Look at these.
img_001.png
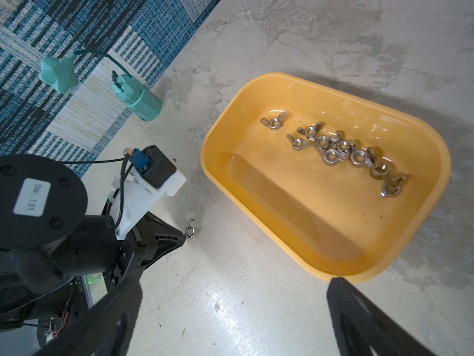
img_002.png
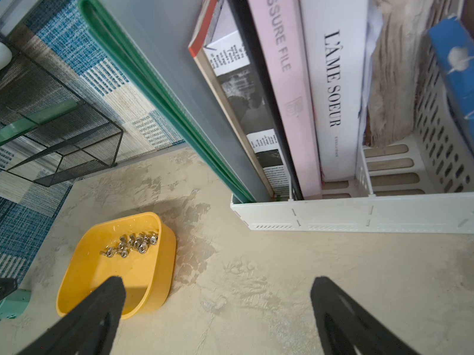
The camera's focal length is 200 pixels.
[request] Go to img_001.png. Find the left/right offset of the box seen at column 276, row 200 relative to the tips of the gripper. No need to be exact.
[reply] 0.06 m to the right
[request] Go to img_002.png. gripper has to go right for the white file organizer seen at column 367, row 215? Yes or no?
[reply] yes
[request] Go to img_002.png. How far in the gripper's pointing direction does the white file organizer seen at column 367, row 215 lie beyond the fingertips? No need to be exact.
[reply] around 0.13 m
